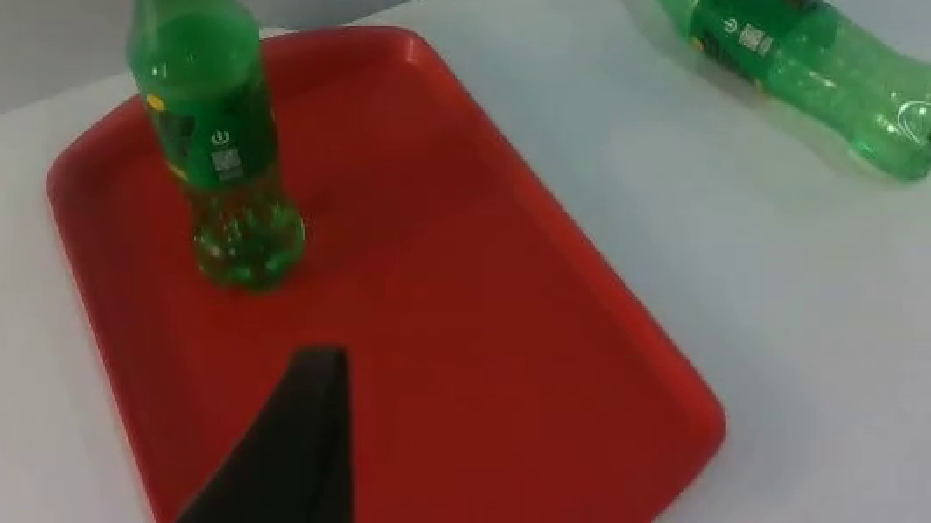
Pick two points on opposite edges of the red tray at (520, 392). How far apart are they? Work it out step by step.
Real span: about 25.7 cm
Edge pixels: (116, 395), (586, 237)
Span in the image = sqrt((586 - 116)^2 + (395 - 237)^2) = 496 px
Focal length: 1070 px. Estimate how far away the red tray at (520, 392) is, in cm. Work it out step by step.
Depth = focal length * real span / span in the image = 1070 * 25.7 / 496 = 55.4 cm
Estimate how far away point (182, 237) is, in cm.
61.6
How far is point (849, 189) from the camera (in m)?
0.60
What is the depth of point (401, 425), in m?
0.10
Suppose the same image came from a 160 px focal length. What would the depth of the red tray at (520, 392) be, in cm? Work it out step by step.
Depth = focal length * real span / span in the image = 160 * 25.7 / 496 = 8.3 cm
